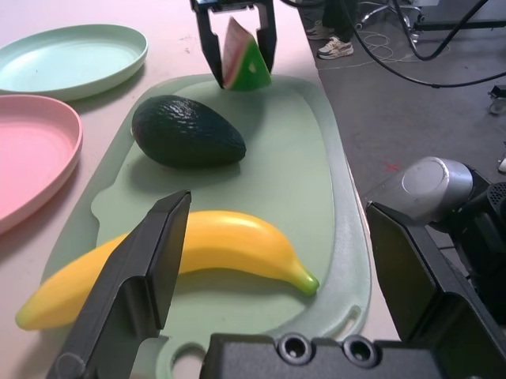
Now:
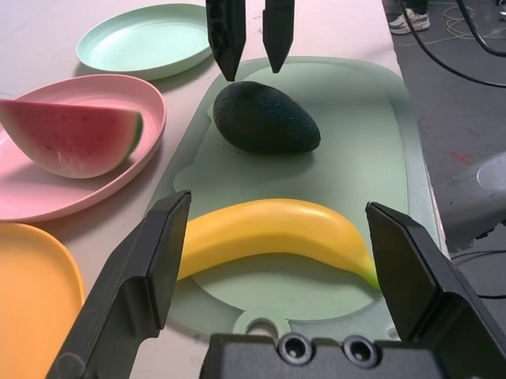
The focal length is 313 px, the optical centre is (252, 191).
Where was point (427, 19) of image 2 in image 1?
[351, 46]
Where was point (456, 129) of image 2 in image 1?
[385, 141]
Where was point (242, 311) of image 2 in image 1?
[167, 338]
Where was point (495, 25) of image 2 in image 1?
[406, 51]
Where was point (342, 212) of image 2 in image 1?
[272, 221]
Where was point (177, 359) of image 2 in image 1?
out of view
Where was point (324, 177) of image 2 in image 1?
[253, 187]
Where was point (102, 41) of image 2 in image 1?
[12, 62]
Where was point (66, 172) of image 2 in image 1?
out of view
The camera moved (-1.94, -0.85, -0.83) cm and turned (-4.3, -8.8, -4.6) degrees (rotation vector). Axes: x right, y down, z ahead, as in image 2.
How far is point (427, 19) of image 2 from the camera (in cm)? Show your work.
Same point in image 1: (351, 46)
Lens distortion: small
With the camera's turn undone = (351, 46) rotated by (4.3, 8.8, 4.6) degrees = (426, 17)
Parallax in y = 17 - 19 = -2 px, too small to triangulate
Estimated depth ~ 187.8 cm
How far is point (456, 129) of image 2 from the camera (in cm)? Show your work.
Same point in image 1: (385, 141)
Lens distortion: small
With the camera's turn undone = (385, 141) rotated by (4.3, 8.8, 4.6) degrees = (454, 125)
Parallax in y = 125 - 129 = -4 px, too small to triangulate
Estimated depth ~ 134.0 cm
